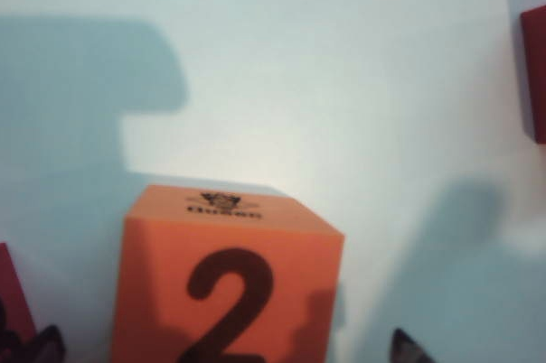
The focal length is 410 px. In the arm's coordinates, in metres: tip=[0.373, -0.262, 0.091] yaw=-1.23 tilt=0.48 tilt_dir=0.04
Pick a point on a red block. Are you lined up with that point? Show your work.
Red block: pixel (532, 19)
Spot straight below the gripper: (224, 341)
Error right in the image ≈ 0.109 m
Error up in the image ≈ 0.095 m
Image right, in the arm's axes = (cos(yaw), sin(yaw)) = (cos(-1.23), sin(-1.23)) = (0.334, -0.942)
Image up, in the arm's axes = (-sin(yaw), cos(yaw)) = (0.942, 0.334)
Move = error right * image right + error up * image up = 0.109 * (0.334, -0.942) + 0.095 * (0.942, 0.334) = (0.126, -0.071) m
Target = tip + move = (0.373, -0.262) + (0.126, -0.071) = (0.499, -0.333) m
Length of the move = sqrt(0.126^2 + (-0.071)^2) = 0.145 m
Lined up (within 0.02 m)? 0.145 >= 0.02, so no
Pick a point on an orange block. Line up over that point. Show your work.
Orange block: pixel (227, 283)
Spot straight below the gripper: (224, 341)
Error right in the image ≈ 0.000 m
Error up in the image ≈ 0.014 m
Image right, in the arm's axes = (cos(yaw), sin(yaw)) = (cos(-1.23), sin(-1.23)) = (0.334, -0.942)
Image up, in the arm's axes = (-sin(yaw), cos(yaw)) = (0.942, 0.334)
Move = error right * image right + error up * image up = 0.000 * (0.334, -0.942) + 0.014 * (0.942, 0.334) = (0.013, 0.005) m
Target = tip + move = (0.373, -0.262) + (0.013, 0.005) = (0.386, -0.257) m
Length of the move = sqrt(0.013^2 + 0.005^2) = 0.014 m
Already lined up (within 0.02 m)? 0.014 < 0.02, so yes
